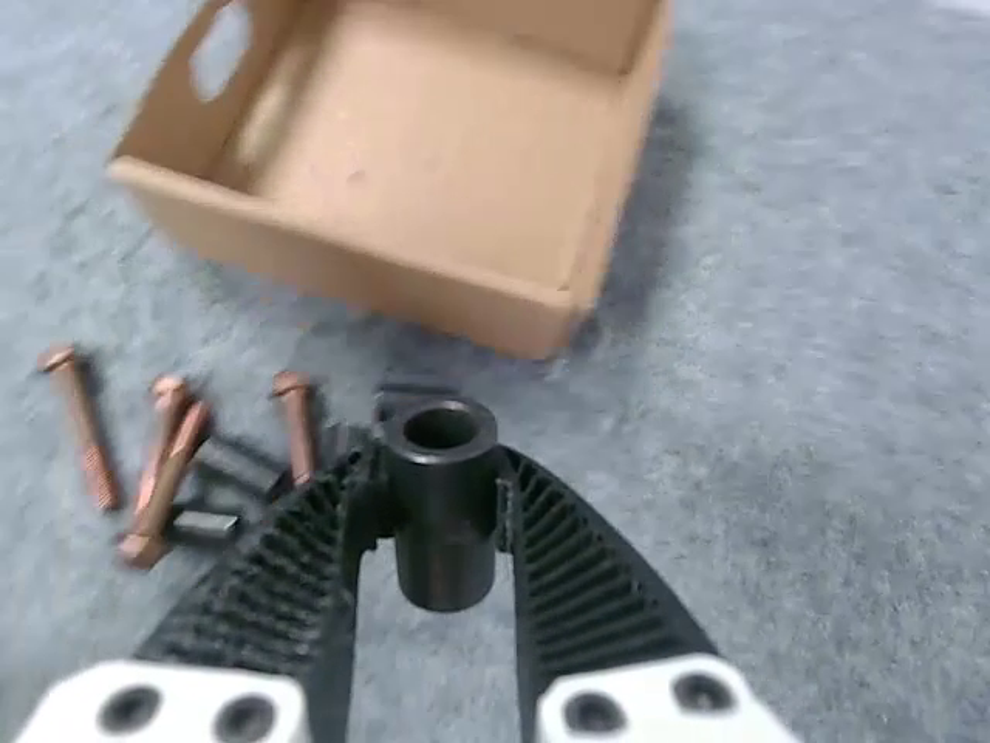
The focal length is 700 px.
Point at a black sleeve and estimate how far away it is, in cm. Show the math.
Position in the image: (441, 502)
Endpoints: (393, 499), (497, 495)
Size in the image = √((497 - 393)² + (499 - 495)²) = 104 px
True size ≈ 1.9 cm
Distance = focal length · true size / size in the image = 700 · 1.9 / 104 = 12.8 cm
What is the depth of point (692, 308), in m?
0.332
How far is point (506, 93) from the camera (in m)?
0.368
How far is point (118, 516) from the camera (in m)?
0.296
